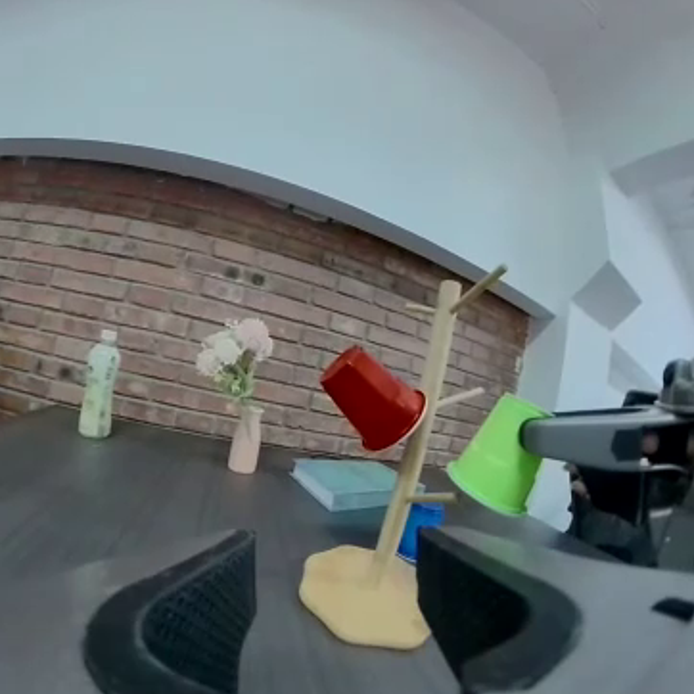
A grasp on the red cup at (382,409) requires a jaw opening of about 0.053 m.
